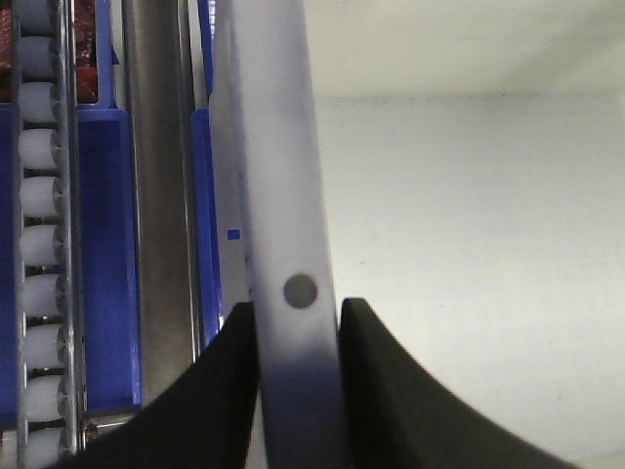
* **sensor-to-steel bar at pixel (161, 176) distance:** 340mm
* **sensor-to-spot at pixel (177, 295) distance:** 327mm
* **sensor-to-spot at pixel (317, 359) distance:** 94mm
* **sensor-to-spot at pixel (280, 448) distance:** 92mm
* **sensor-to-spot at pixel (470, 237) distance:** 330mm
